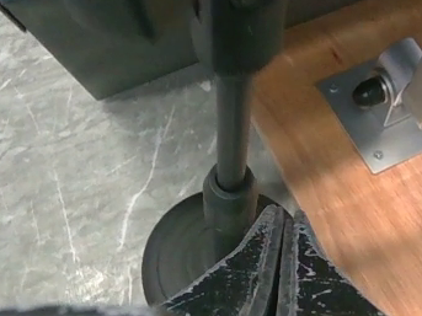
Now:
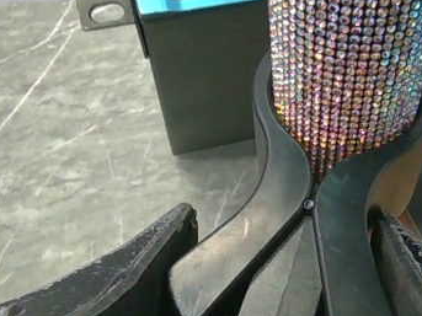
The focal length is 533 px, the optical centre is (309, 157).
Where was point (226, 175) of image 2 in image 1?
[157, 112]
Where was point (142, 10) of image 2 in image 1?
out of view
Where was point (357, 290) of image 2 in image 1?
moved
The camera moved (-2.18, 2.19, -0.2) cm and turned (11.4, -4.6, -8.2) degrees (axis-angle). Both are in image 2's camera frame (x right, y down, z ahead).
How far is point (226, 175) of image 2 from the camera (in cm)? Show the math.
In image 1: (157, 112)
Lens distortion: small
With the camera's turn undone = (157, 112) rotated by (-11.4, 4.6, 8.2) degrees = (203, 200)
Disparity in y = 200 - 175 = 25 px
Pixels from centre = 200 - 157 = 43 px
Depth = (focal length * move down - pixels from centre * move ahead) / disparity = (533 * 2.19 - 43 * (-0.2)) / 25 = (1167.27 - (-8.6)) / 25 = 1175.87 / 25 = 47.0 cm
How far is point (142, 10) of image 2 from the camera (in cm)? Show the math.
In image 1: out of view, so can't triangulate
Estimated depth: about 19.3 cm
